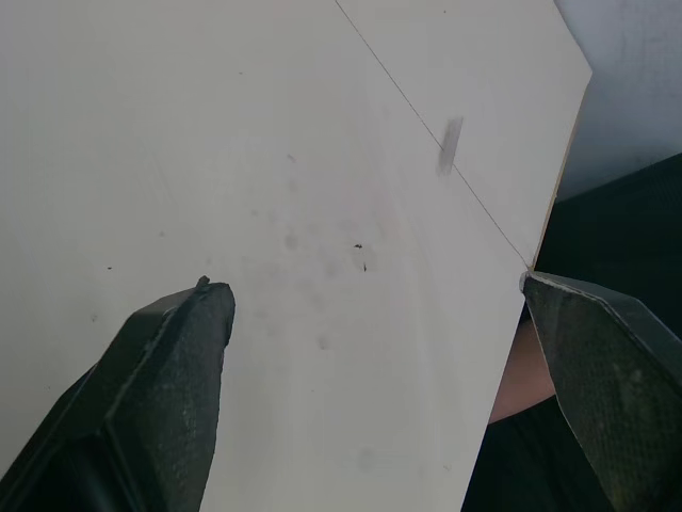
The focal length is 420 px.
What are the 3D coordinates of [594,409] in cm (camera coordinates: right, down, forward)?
(4.4, 2.7, 7.2)

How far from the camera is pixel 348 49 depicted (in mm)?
262

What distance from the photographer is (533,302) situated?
9.7cm

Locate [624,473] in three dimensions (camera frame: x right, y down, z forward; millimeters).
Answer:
(44, 34, 64)

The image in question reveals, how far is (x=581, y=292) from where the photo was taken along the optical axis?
78mm

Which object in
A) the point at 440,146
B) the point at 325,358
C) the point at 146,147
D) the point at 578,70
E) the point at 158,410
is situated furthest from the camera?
the point at 578,70

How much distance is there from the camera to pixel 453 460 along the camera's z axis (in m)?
0.23

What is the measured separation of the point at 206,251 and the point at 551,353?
0.13 meters

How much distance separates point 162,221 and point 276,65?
110 mm

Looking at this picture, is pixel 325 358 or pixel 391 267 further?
pixel 391 267

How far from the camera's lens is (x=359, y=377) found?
202 millimetres

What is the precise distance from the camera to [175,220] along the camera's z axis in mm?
163

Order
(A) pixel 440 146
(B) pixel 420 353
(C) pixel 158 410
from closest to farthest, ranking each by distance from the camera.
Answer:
(C) pixel 158 410 → (B) pixel 420 353 → (A) pixel 440 146

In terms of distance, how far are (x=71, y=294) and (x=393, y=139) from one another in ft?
0.66

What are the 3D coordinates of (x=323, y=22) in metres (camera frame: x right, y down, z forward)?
(-0.011, -0.142, 0.252)

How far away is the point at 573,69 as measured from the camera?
0.56m

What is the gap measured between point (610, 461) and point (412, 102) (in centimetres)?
26.5

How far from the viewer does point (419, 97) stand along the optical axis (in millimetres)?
298

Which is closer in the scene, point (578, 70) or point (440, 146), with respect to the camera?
point (440, 146)

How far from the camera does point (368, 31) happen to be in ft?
0.92

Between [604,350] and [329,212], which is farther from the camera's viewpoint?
[329,212]

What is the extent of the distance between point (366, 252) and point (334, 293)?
34mm

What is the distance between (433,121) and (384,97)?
0.05 m
